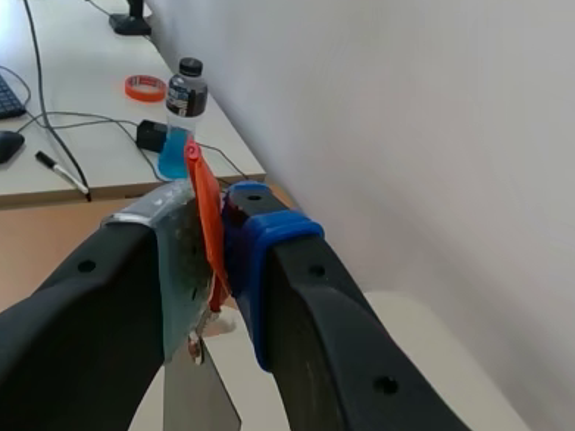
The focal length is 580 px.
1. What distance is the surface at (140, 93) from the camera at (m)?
1.266 m
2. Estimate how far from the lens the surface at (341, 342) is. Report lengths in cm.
7.4 cm
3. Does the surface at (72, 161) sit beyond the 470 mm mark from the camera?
yes
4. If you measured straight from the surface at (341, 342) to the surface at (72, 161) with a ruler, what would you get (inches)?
40.9 in
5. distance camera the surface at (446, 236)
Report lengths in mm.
778 mm
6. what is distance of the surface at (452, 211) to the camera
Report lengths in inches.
30.0 in
